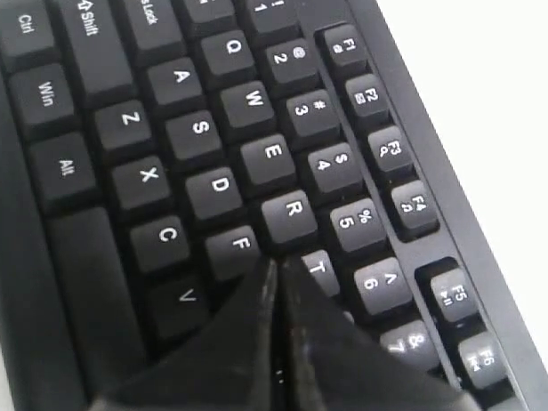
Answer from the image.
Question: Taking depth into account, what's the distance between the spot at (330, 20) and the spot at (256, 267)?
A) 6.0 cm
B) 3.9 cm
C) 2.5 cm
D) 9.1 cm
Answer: D) 9.1 cm

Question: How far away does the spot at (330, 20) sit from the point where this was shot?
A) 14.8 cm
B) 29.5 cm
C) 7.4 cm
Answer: A) 14.8 cm

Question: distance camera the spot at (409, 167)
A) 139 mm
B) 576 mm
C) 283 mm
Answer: A) 139 mm

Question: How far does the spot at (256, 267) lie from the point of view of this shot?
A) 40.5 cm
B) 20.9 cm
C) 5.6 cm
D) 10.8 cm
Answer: D) 10.8 cm

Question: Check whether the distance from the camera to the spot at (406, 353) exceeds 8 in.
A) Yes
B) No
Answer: B) No

